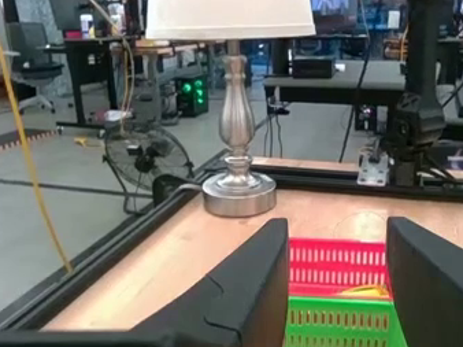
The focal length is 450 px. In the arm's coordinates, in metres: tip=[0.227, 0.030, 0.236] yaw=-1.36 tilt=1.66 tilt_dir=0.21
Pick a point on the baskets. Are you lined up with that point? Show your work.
Baskets: at (332, 314)
Spot straight below the gripper: below the picture
Error right in the picture ~ 0.027 m
Error up in the picture ~ 0.254 m
Picture right, in the arm's axes = (cos(yaw), sin(yaw)) = (cos(-1.36), sin(-1.36)) = (0.209, -0.978)
Picture up, in the arm's axes = (-sin(yaw), cos(yaw)) = (0.978, 0.209)
Move = error right * picture right + error up * picture up = 0.027 * (0.209, -0.978) + 0.254 * (0.978, 0.209) = (0.254, 0.027) m
Target = tip + move = (0.227, 0.030) + (0.254, 0.027) = (0.481, 0.057) m
Length of the move = sqrt(0.254**2 + 0.027**2) = 0.255 m
Lined up (within 0.02 m)? 0.255 >= 0.02, so no
